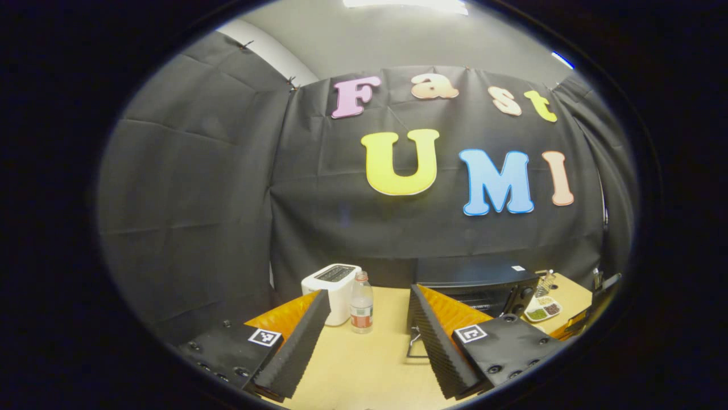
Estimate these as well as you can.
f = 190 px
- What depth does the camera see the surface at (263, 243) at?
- About 79.5 centimetres.
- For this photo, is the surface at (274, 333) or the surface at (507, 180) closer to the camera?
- The surface at (274, 333).
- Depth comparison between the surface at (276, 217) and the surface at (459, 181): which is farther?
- The surface at (276, 217).
